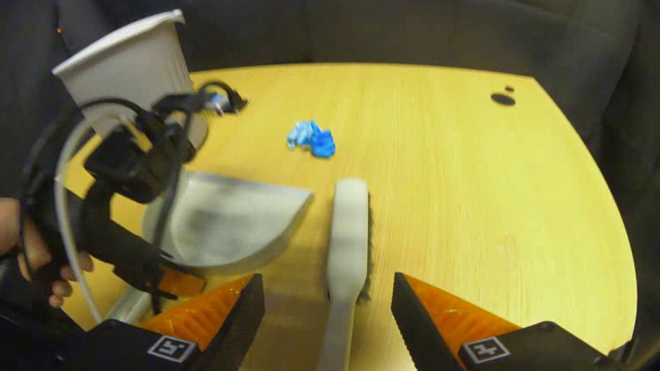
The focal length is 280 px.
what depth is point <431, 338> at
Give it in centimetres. 8.8 centimeters.
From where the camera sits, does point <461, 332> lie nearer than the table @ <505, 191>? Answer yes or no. Yes.
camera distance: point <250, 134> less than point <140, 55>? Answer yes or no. No.
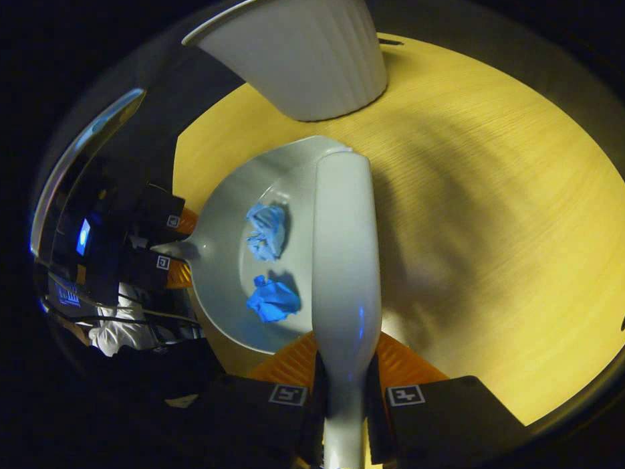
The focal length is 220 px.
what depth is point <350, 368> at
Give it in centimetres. 8.6 centimeters.
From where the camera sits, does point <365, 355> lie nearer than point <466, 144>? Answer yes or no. Yes.
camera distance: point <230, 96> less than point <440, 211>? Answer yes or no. No.
